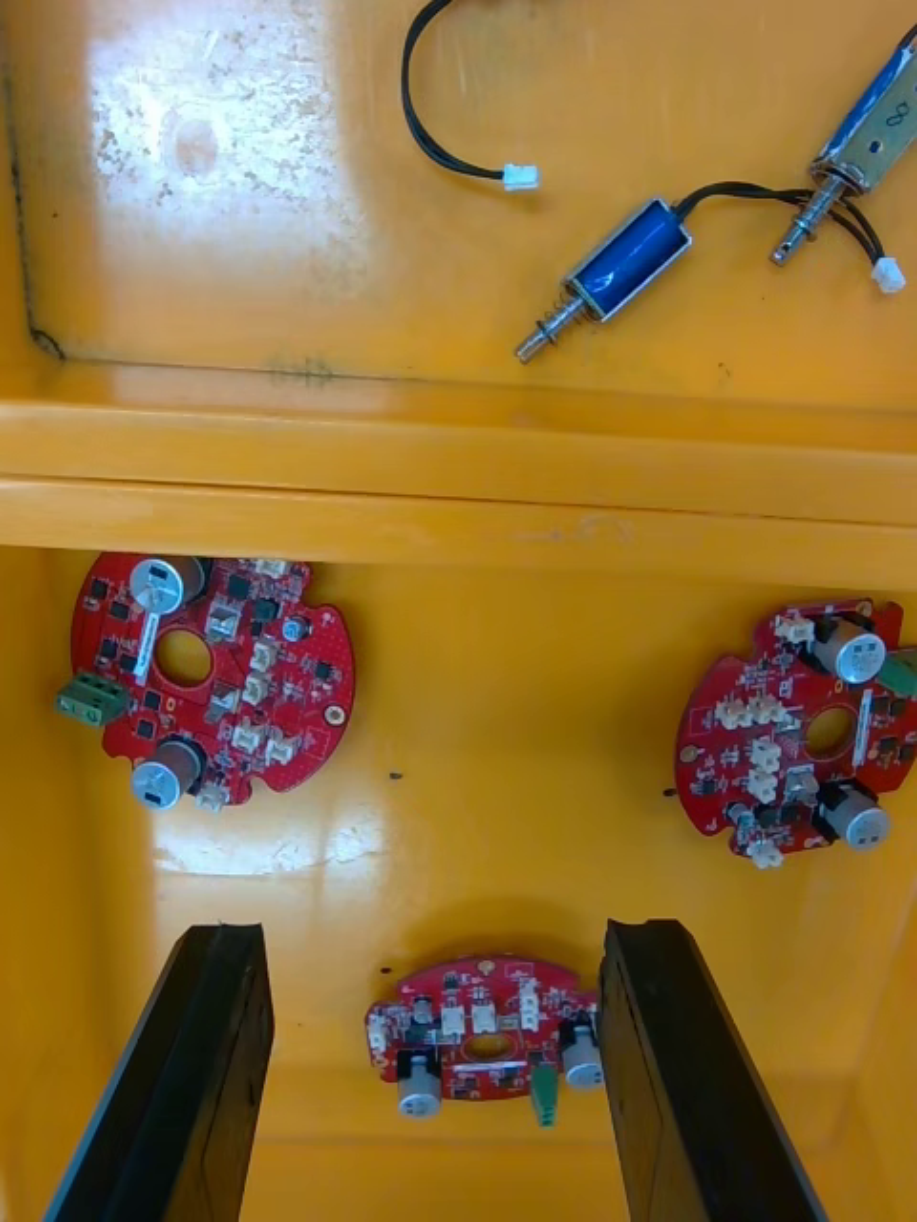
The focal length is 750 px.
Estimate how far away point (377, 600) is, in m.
0.232
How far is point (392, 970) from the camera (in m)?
0.281
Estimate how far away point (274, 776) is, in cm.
23.3
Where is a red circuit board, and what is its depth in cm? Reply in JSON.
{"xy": [497, 990], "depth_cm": 26.9}
